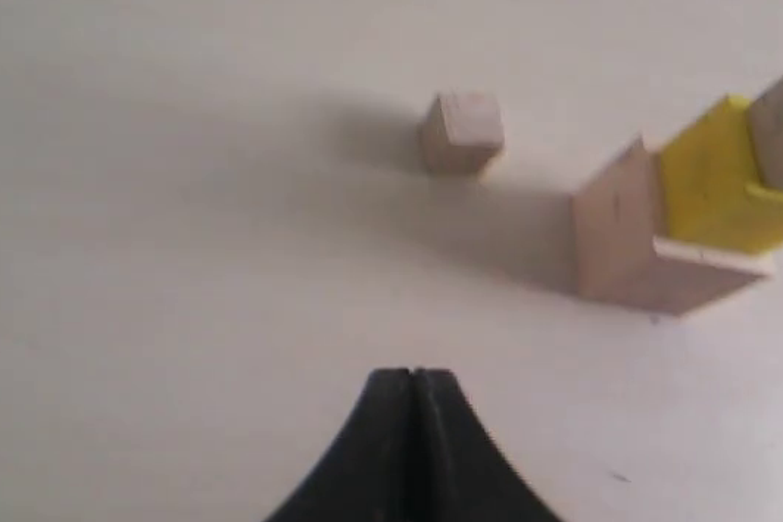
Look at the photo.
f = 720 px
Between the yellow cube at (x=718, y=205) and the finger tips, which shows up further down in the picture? the finger tips
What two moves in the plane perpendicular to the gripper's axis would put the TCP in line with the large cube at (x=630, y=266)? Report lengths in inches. 4.8 inches right and 3.5 inches down
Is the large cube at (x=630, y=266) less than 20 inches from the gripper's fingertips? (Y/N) Y
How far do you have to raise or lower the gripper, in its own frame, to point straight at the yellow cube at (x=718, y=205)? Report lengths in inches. 1.7 inches down
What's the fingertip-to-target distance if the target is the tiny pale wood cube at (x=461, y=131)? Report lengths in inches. around 12.9 inches
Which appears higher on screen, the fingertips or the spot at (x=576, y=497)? the fingertips
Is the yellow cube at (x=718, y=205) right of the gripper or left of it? right
